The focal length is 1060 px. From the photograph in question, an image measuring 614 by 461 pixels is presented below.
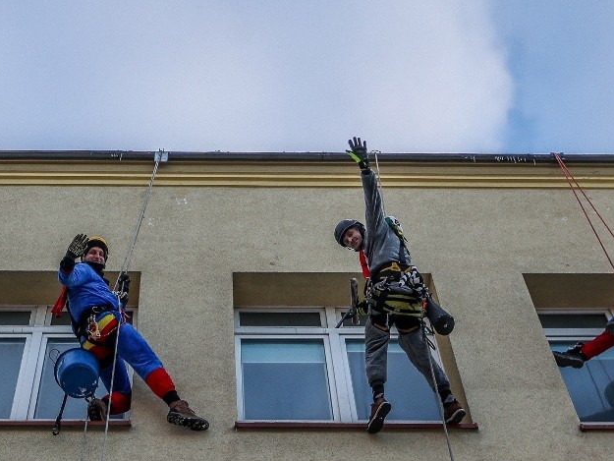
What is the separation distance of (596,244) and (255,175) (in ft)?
10.2

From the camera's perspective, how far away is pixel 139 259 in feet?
28.4

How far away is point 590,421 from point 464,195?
267 cm

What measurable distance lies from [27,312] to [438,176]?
3.89 meters

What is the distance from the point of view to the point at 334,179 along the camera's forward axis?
32.2 ft

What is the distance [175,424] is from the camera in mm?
6984

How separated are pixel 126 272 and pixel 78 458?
6.21ft

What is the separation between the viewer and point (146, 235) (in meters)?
8.93

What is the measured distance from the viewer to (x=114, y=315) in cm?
741

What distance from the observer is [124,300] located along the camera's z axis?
7.93 metres

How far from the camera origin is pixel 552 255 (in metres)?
9.05

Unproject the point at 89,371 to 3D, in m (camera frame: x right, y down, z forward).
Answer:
(-1.41, 0.91, 6.94)

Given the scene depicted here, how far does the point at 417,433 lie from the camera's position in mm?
7082

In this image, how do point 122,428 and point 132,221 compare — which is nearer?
point 122,428

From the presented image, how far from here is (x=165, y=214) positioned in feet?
30.2

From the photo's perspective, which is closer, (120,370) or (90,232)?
(120,370)

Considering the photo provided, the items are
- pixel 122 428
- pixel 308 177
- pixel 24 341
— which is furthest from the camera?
pixel 308 177

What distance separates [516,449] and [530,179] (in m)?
3.61

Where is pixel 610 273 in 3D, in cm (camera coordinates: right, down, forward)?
(256, 36, 890)

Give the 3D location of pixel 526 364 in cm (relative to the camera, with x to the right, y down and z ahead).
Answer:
(161, 98, 777)

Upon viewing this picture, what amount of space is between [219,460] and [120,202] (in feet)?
10.8

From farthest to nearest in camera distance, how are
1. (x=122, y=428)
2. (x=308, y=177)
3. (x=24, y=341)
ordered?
(x=308, y=177), (x=24, y=341), (x=122, y=428)
